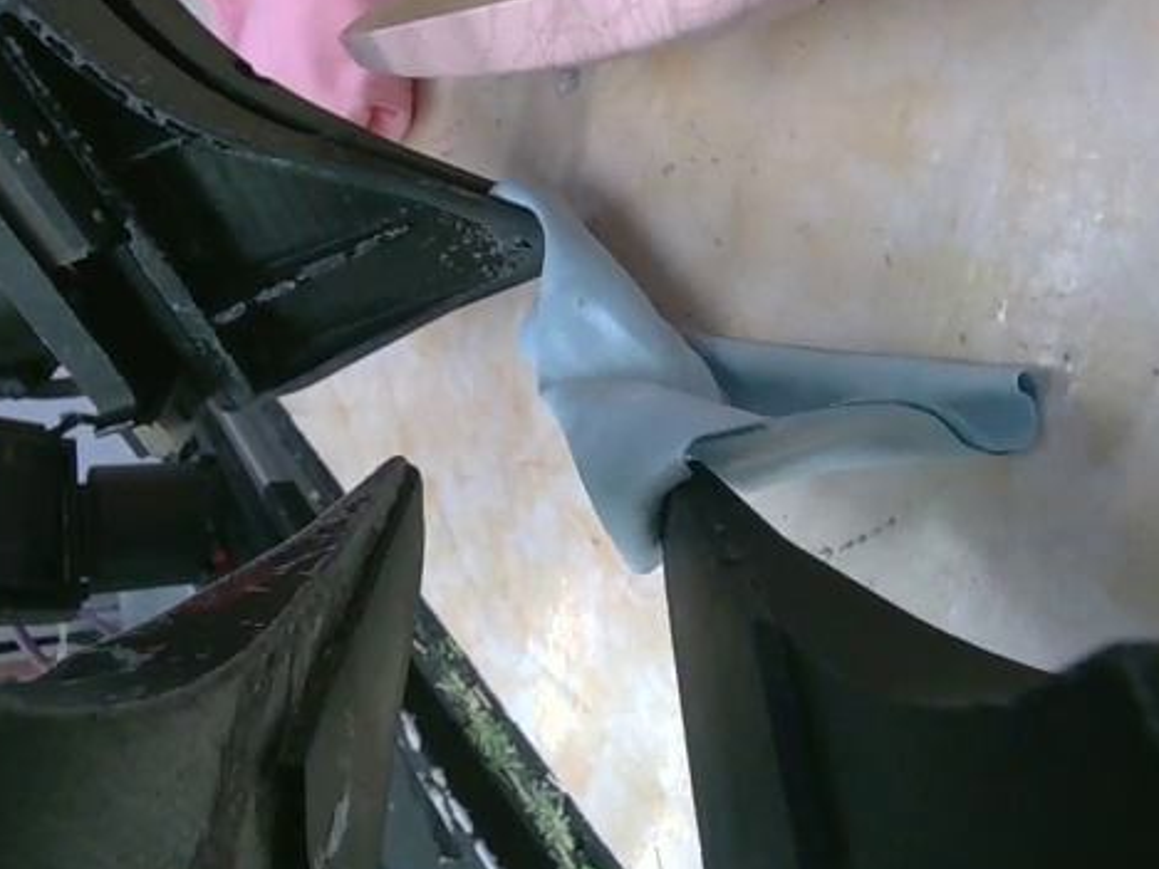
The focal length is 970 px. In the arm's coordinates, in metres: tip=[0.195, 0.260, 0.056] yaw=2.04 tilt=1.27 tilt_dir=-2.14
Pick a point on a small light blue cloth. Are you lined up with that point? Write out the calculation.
Small light blue cloth: pixel (652, 399)
Going straight down, the gripper lands at: (598, 475)
Error right in the picture ≈ 0.001 m
Error up in the picture ≈ 0.012 m
Picture right, in the arm's axes = (cos(yaw), sin(yaw)) = (cos(2.04), sin(2.04)) = (-0.452, 0.892)
Picture up, in the arm's axes = (-sin(yaw), cos(yaw)) = (-0.892, -0.452)
Move = error right × picture right + error up × picture up = 0.001 × (-0.452, 0.892) + 0.012 × (-0.892, -0.452) = (-0.011, -0.005) m
New position = tip + move = (0.195, 0.260) + (-0.011, -0.005) = (0.184, 0.255) m
Distance to move = √((-0.011)² + (-0.005)²) = 0.012 m
Lined up (within 0.02 m)? 0.012 < 0.02, so yes
